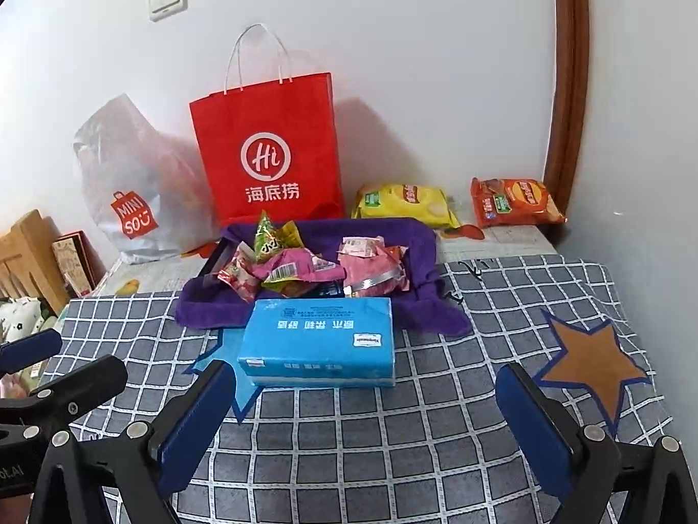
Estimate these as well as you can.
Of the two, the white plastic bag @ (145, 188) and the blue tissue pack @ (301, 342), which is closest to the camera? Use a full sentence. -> From the camera's viewpoint, the closer of the white plastic bag @ (145, 188) and the blue tissue pack @ (301, 342) is the blue tissue pack.
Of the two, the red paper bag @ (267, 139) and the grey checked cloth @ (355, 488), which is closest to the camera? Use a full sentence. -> From the camera's viewpoint, the closer of the red paper bag @ (267, 139) and the grey checked cloth @ (355, 488) is the grey checked cloth.
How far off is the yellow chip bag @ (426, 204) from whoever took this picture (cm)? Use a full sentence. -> The distance from the camera to the yellow chip bag @ (426, 204) is 55.6 cm.
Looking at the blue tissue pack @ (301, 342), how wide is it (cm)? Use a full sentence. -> The blue tissue pack @ (301, 342) is roughly 9.2 cm across.
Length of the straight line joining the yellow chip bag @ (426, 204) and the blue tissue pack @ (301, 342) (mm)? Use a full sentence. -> The segment joining the yellow chip bag @ (426, 204) and the blue tissue pack @ (301, 342) has a length of 366 mm.
